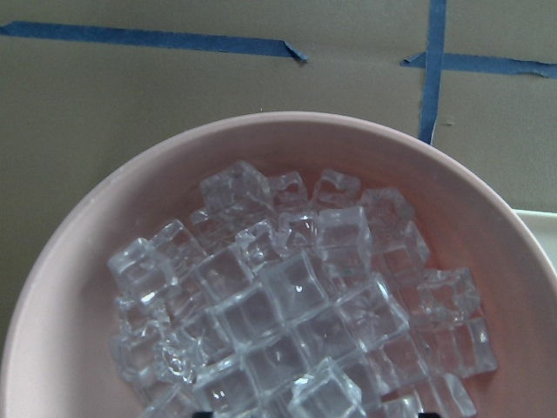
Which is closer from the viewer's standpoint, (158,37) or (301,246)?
(301,246)

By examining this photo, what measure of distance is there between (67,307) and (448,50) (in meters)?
0.243

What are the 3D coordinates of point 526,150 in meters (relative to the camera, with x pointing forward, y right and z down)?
(0.239, 0.147, -0.034)

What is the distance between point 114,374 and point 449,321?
0.156 metres

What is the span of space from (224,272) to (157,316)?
0.037 meters

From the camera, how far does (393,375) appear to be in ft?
0.572

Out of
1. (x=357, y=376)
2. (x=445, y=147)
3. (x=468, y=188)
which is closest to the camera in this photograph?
(x=468, y=188)

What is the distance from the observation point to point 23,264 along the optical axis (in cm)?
24.5

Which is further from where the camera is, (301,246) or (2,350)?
(2,350)

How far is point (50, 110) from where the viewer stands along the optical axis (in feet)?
0.811

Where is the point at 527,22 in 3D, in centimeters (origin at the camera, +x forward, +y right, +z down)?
(24.1, 15.0, -11.2)

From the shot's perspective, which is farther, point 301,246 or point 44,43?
point 44,43

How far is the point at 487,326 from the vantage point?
17.6 centimetres

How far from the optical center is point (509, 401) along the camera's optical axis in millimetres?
166

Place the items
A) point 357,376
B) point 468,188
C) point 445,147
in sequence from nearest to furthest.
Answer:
point 468,188
point 357,376
point 445,147

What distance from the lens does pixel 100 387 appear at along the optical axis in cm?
18.3

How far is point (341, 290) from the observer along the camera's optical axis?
17.5 cm

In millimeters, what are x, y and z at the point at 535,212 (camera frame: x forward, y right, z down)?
(236, 151, 3)

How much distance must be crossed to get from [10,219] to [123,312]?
0.122m

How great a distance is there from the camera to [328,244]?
17.8cm

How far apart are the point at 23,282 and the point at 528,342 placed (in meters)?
0.268

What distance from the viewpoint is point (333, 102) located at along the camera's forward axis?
0.243 metres

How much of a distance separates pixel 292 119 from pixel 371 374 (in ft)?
0.372
